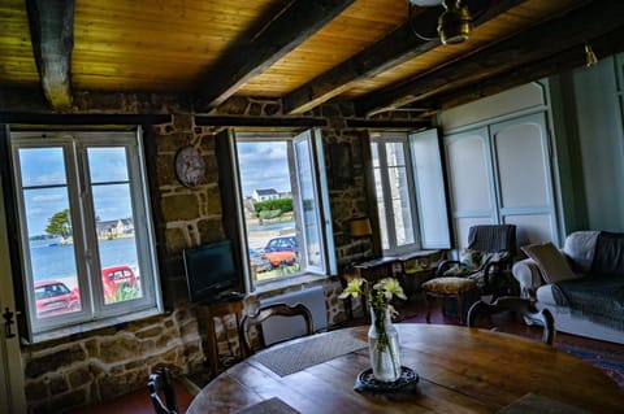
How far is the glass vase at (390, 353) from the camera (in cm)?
164.9
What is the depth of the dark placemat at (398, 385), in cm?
161.6
